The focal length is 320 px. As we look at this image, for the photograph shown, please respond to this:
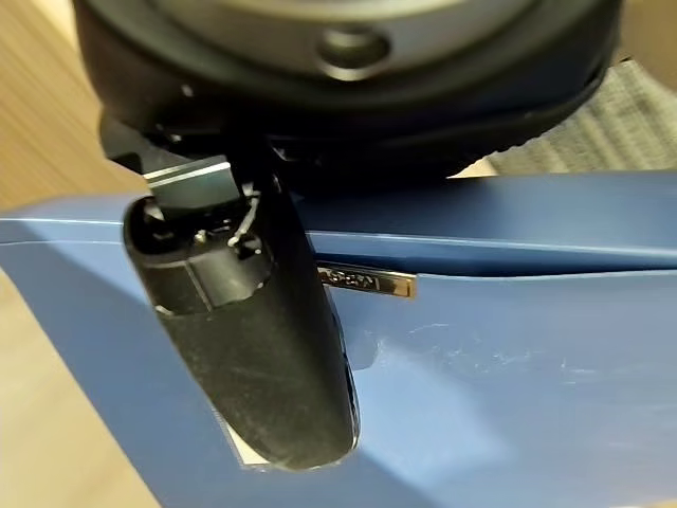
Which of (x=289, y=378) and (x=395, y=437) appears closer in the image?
(x=289, y=378)

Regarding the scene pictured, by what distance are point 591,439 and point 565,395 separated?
0.071 ft

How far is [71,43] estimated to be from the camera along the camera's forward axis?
0.740 ft

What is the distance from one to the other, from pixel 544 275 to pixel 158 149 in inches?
3.73

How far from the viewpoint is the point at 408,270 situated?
79 mm

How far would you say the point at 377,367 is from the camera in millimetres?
93

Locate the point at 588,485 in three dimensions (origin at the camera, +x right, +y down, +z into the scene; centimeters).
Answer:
(8.9, 7.8, 11.1)

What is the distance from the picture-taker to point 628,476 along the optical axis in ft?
0.350

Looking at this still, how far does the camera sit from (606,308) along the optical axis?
8.3 cm

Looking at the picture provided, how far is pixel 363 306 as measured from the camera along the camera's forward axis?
0.273ft

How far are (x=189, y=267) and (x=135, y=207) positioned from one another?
0.73 inches

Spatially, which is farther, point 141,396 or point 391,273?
point 141,396

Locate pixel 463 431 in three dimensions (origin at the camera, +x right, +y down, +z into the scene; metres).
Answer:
(0.042, 0.055, 0.105)

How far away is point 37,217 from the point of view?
104 mm

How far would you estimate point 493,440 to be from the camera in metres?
0.112

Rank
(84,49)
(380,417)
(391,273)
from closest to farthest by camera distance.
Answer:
1. (84,49)
2. (391,273)
3. (380,417)

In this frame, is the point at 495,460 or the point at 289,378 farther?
the point at 495,460

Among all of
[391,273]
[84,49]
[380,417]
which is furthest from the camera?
[380,417]

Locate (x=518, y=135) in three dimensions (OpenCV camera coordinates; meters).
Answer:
(0.036, -0.025, 0.063)

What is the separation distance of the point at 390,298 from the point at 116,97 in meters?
0.068

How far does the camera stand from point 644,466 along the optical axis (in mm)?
103

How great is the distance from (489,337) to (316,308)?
4.8 cm
